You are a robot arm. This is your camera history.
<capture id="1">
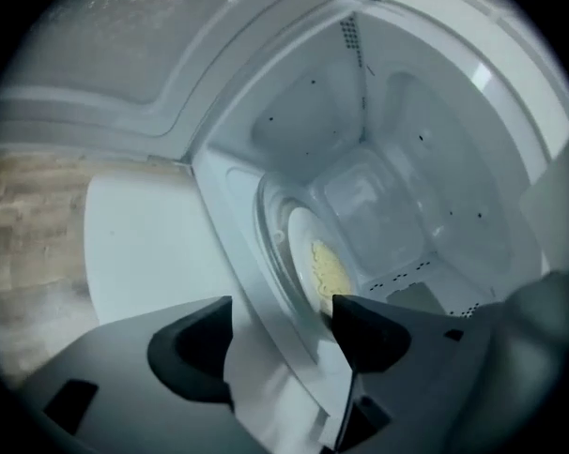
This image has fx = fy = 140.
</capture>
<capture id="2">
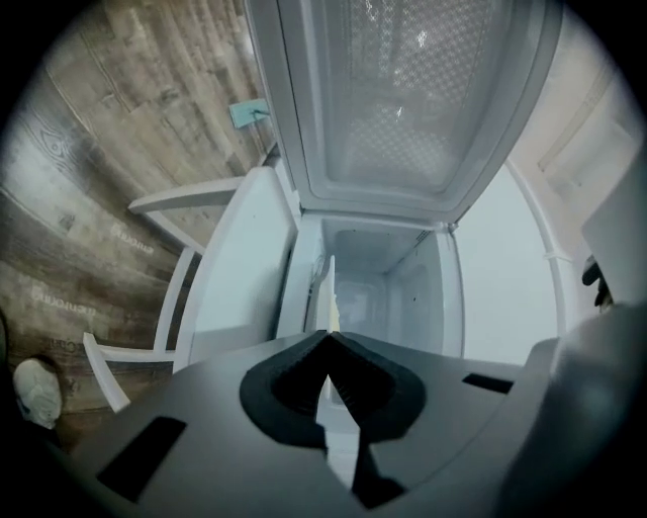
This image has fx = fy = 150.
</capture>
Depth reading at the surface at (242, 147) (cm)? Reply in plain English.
Approximately 59.8cm.
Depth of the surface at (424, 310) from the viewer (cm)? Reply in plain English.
It's roughly 21.8cm from the lens.
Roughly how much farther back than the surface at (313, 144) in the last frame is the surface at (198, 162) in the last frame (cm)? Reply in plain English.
by 25.4cm
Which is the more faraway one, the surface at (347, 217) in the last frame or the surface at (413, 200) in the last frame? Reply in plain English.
Probably the surface at (347, 217) in the last frame.
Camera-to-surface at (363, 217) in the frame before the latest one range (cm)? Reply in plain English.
28.7cm.
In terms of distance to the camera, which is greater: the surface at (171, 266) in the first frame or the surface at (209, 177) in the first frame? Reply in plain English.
The surface at (209, 177) in the first frame lies farther out.
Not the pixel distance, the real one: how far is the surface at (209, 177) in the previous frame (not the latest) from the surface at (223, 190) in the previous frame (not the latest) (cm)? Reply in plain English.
Roughly 2.0cm in a straight line.
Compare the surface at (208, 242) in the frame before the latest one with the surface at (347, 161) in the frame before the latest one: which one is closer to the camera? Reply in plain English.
Looks like the surface at (208, 242) in the frame before the latest one.
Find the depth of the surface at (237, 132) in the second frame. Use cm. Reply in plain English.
Around 53.4cm.
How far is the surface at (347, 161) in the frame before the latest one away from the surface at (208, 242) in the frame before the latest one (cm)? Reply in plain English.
The distance is about 31.1cm.
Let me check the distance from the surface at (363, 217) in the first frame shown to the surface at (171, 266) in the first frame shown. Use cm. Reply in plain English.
Roughly 32.9cm.
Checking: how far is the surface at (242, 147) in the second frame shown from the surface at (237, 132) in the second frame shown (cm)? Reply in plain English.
I'd say 7.8cm.
